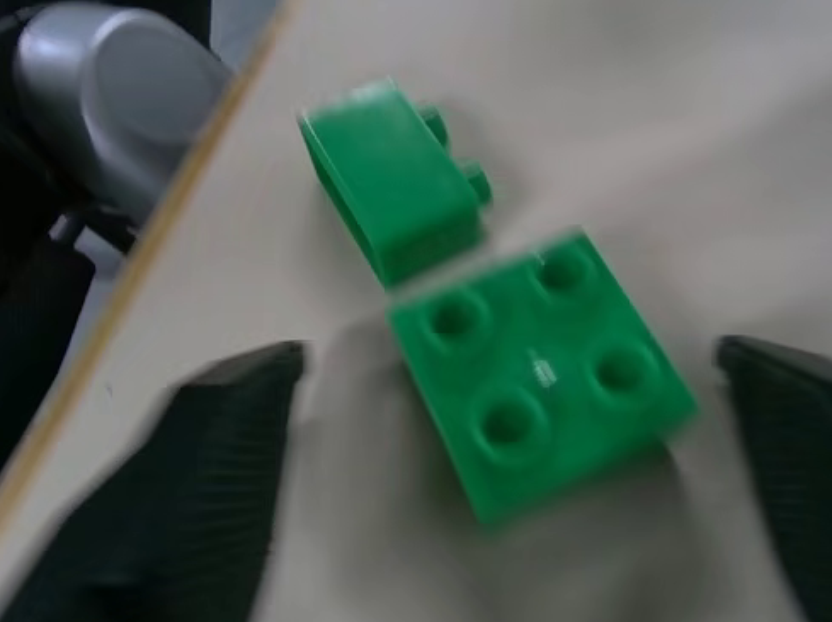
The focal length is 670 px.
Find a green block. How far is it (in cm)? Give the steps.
Location: (545, 378)
Endpoints: (497, 268), (594, 477)
Size in the image = √((594 − 497)² + (477 − 268)²) = 230 px
True size ≈ 3.3 cm
Distance = focal length × true size ÷ size in the image = 670 × 3.3 ÷ 230 = 9.6 cm
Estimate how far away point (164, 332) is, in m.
0.12
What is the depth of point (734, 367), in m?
0.09
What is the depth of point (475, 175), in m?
0.11
